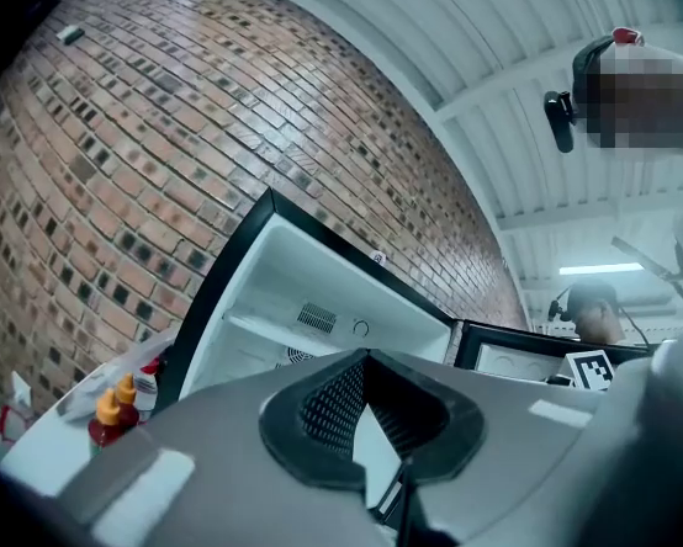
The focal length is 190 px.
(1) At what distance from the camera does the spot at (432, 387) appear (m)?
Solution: 0.065 m
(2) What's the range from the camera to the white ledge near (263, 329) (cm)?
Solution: 22.2 cm
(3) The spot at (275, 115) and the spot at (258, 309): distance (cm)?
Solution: 61.9 cm
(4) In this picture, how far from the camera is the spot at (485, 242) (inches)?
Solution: 52.9 in
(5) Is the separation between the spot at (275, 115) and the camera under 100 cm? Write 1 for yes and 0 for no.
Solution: 1
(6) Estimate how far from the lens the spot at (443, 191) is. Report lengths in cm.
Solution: 98.2 cm
